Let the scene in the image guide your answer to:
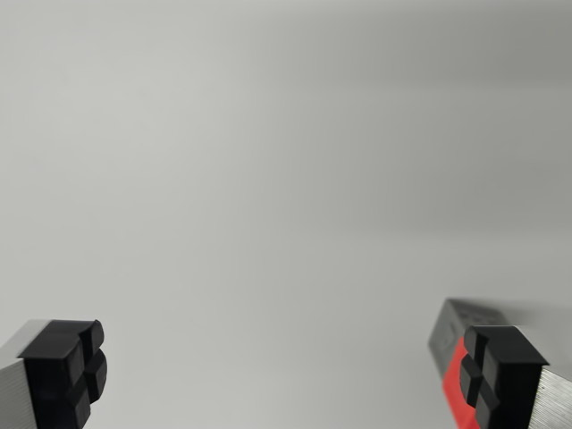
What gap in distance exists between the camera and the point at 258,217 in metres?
0.410

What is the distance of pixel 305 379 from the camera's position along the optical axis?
1.538 feet

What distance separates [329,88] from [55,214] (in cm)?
26.9

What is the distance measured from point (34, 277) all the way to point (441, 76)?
0.411 meters

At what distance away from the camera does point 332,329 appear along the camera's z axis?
44.7 centimetres

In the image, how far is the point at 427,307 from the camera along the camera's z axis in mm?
436

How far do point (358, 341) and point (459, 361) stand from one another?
0.344 feet

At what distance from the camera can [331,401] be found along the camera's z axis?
0.477 metres

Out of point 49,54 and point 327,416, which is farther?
point 327,416

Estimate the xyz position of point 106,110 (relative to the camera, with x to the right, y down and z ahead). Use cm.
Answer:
(-15.6, -8.8, 38.2)

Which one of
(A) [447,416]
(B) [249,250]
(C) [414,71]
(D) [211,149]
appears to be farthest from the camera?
(A) [447,416]

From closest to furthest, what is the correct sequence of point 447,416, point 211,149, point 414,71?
1. point 414,71
2. point 211,149
3. point 447,416

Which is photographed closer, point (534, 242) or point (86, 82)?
point (86, 82)

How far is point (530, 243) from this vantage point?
0.410 meters

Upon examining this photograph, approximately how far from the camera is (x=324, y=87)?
1.212 feet

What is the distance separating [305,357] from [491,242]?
0.210 metres

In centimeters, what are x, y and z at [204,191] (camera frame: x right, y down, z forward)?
(-7.9, -2.2, 40.3)

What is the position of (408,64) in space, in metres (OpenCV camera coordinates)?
(0.092, -0.120, 0.362)

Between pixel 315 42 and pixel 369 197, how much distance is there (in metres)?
0.137

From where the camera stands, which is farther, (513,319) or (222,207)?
(513,319)

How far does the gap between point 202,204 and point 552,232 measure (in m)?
0.314

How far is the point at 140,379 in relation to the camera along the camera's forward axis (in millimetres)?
474

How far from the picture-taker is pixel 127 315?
448mm
